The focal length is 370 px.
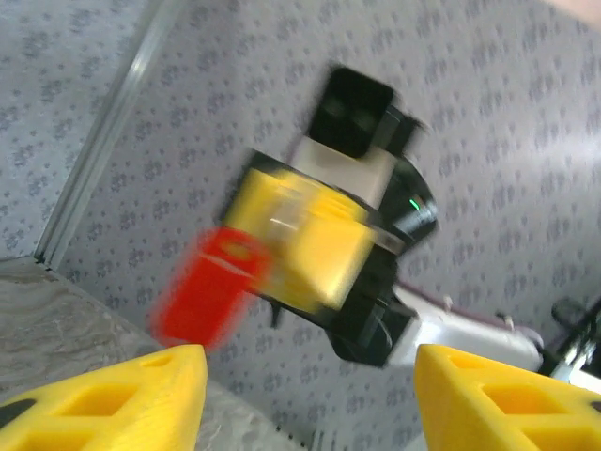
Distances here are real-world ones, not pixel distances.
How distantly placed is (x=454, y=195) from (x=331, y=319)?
0.593m

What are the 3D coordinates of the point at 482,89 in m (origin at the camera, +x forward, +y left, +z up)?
(0.673, -0.326, 0.251)

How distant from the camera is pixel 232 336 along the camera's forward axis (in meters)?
0.813

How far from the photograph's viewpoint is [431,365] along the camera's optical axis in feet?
0.265

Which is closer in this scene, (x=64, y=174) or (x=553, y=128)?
(x=553, y=128)

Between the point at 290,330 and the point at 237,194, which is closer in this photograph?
the point at 237,194

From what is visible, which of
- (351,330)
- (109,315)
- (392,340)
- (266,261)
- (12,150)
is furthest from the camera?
(109,315)

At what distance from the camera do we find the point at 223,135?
76.5cm

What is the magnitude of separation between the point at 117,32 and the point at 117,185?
310 mm

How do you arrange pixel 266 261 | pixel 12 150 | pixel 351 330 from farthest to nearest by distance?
1. pixel 12 150
2. pixel 351 330
3. pixel 266 261

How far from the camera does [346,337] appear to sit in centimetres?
18.9

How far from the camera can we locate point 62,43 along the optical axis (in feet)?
2.014

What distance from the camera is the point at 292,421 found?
2.657 ft

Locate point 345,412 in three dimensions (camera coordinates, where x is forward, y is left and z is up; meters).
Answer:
(0.787, -0.086, -0.399)

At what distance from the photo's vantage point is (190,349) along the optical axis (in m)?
0.085

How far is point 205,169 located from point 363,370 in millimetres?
540

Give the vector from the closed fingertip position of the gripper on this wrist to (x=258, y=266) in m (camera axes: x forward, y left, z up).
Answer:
(0.021, 0.016, 0.023)

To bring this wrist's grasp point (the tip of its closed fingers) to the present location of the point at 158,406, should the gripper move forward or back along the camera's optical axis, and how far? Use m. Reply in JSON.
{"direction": "back", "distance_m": 0.027}

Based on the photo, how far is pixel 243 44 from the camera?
736mm

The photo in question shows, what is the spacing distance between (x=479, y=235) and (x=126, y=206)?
74.7 cm

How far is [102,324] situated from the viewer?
72.8 cm

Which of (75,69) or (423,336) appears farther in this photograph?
(75,69)

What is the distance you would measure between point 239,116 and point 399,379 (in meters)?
0.634

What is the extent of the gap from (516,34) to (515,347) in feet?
1.883

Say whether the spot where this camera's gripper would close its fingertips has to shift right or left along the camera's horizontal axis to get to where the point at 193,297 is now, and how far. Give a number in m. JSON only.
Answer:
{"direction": "left", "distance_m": 0.034}

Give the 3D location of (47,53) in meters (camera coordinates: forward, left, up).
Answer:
(0.600, 0.424, 0.285)

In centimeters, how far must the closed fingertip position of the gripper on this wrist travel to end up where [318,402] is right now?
78.4
